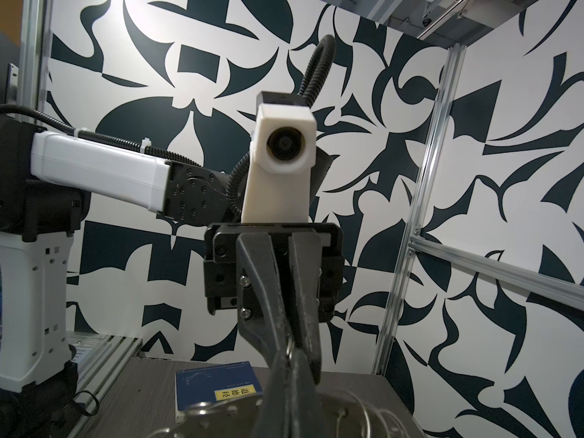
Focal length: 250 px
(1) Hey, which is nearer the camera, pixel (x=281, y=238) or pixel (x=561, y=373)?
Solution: Pretty sure it's pixel (x=281, y=238).
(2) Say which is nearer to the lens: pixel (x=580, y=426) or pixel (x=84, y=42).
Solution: Going with pixel (x=580, y=426).
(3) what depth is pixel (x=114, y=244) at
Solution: Pixel (x=114, y=244) sits about 0.640 meters away.
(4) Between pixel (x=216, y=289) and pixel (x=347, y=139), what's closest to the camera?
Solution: I'd say pixel (x=216, y=289).
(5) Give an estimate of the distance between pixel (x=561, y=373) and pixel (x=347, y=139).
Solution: About 0.609 meters, straight-line.
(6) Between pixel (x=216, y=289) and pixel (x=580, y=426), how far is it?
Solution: The distance is about 0.571 meters.
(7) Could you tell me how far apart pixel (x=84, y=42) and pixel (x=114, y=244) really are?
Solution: Close to 0.451 meters.
